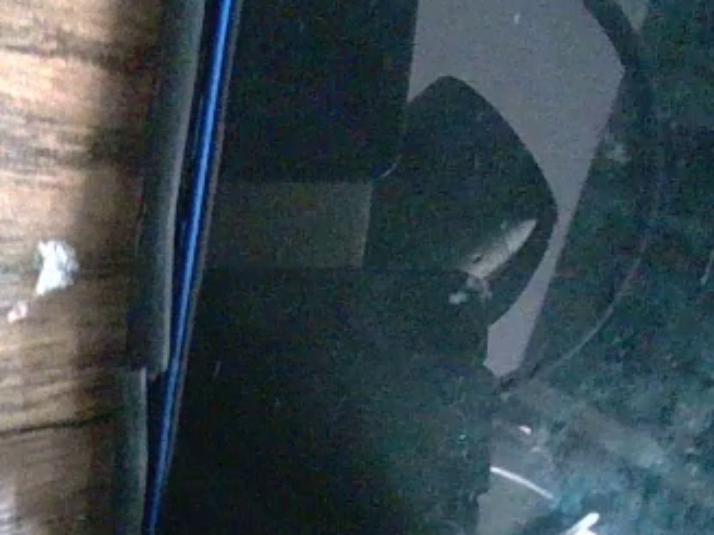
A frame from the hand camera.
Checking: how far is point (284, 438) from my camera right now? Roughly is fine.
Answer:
4 inches
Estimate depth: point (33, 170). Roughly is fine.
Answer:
3 inches
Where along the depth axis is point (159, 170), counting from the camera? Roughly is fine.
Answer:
3 inches
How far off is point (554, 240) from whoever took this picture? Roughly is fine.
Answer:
4 inches
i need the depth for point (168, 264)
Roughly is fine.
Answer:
3 inches
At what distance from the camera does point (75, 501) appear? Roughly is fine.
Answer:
3 inches
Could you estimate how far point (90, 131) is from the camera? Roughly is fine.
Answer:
3 inches
